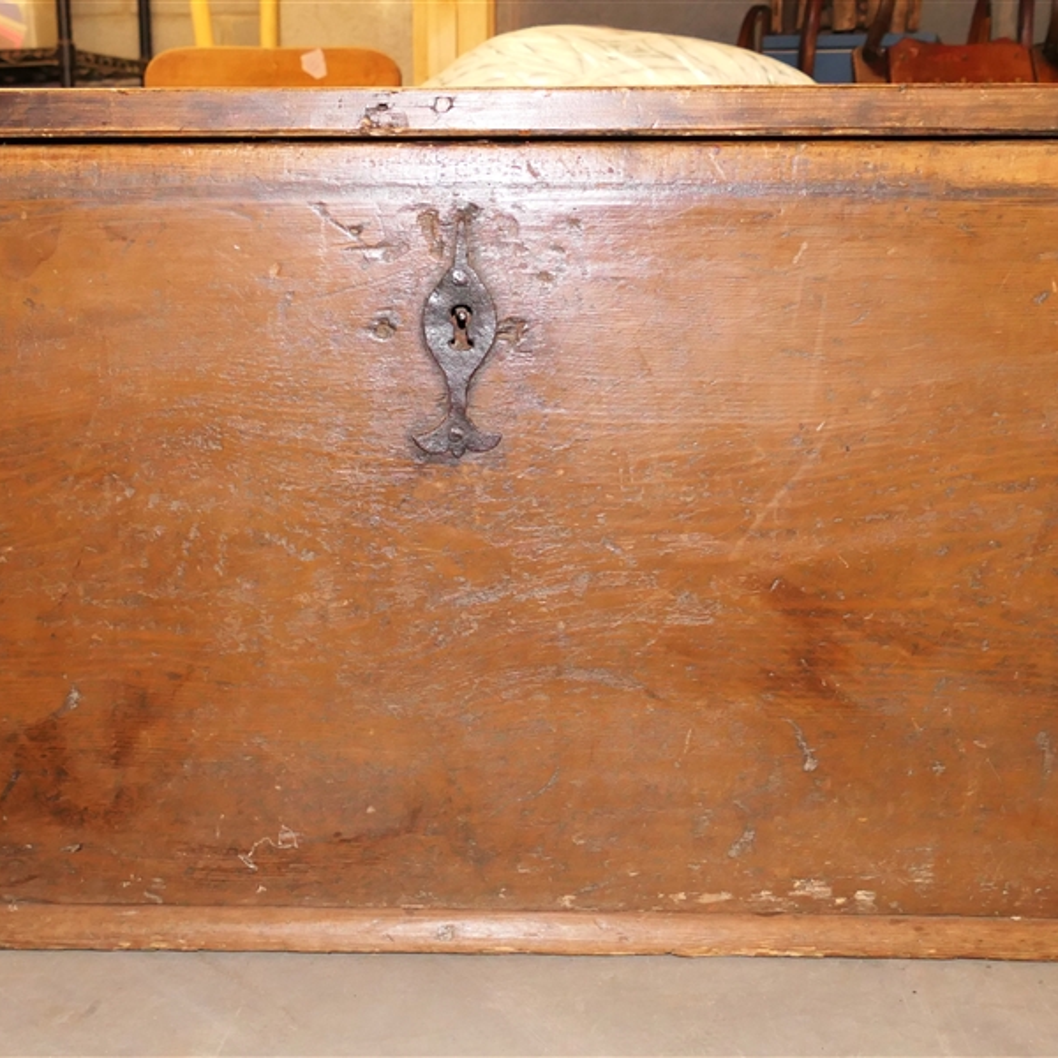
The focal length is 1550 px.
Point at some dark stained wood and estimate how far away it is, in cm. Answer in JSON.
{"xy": [522, 115], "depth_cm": 93.4}
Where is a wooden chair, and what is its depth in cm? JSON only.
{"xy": [272, 67], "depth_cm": 199.5}
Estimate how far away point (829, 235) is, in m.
0.96
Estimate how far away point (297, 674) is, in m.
1.04
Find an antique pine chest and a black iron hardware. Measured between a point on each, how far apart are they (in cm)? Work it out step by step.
Antique pine chest: at (475, 508), depth ≈ 101.1 cm
Black iron hardware: at (457, 346), depth ≈ 98.4 cm
Gap in the image plane ≈ 10.3 cm
Depth gap = 101.1 − 98.4 = 2.7 cm
Total distance = √(gap in the image plane² + depth gap²) = √(10.3² + 2.7²) = 10.6 cm
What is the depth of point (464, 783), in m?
1.06
